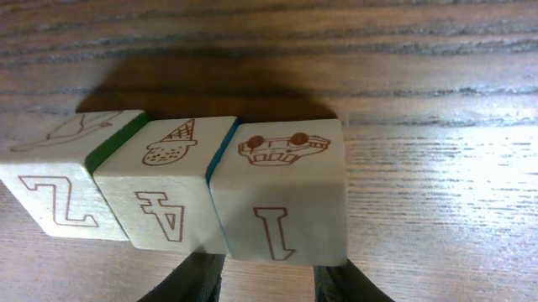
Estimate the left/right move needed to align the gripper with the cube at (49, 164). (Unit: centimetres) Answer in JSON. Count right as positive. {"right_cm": -5.4}
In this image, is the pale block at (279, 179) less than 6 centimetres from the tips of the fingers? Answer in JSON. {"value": true}
